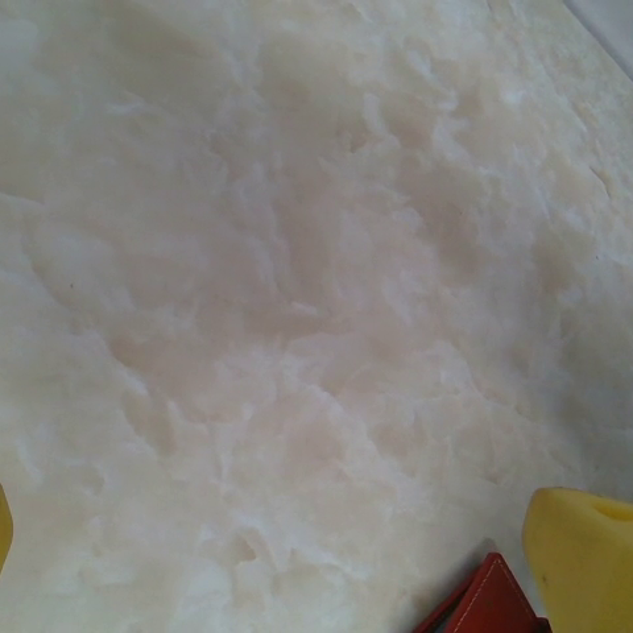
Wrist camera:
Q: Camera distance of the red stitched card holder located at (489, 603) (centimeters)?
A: 25 cm
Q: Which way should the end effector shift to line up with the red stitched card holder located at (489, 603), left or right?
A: right
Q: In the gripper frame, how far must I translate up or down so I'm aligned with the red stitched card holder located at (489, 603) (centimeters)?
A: down 16 cm
